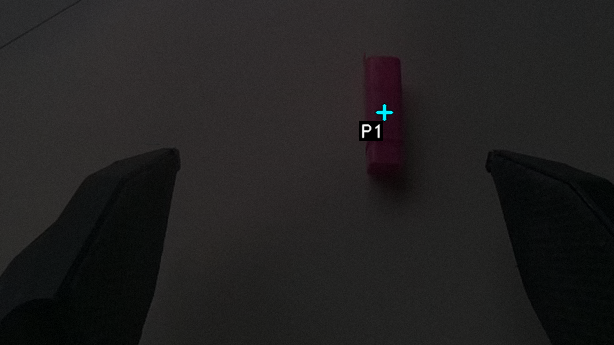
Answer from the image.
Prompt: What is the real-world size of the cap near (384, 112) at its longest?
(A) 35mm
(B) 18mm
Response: A

